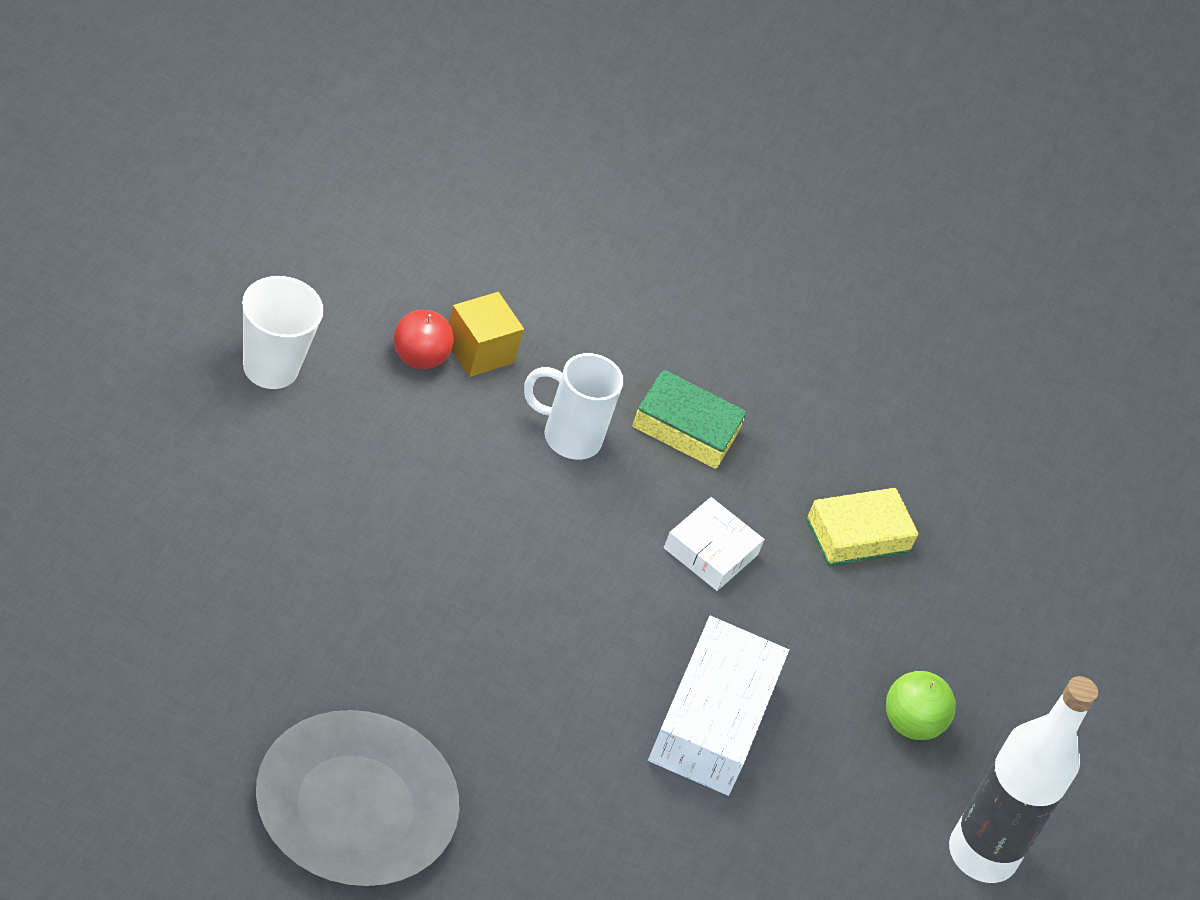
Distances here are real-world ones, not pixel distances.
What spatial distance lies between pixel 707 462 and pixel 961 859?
0.552m

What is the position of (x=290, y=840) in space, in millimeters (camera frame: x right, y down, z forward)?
(-301, 380, 2782)

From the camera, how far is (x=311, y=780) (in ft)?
9.326

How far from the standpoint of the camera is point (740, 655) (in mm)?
2984

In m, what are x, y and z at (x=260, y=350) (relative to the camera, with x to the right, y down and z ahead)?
(-0.368, -0.108, 3.098)

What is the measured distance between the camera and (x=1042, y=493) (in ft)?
10.845

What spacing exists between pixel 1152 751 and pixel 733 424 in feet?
1.921

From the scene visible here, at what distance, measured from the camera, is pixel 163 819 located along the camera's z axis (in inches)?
109.57

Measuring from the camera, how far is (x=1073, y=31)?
3849 millimetres

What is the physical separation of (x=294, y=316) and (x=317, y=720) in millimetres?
508

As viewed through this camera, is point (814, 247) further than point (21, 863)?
Yes

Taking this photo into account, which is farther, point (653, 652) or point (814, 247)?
point (814, 247)

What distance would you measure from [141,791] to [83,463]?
41.0 centimetres

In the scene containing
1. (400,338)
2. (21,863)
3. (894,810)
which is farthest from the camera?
(400,338)

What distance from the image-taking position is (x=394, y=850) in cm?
281.0

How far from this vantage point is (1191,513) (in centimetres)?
333.7

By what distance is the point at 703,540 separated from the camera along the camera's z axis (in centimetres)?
311.2
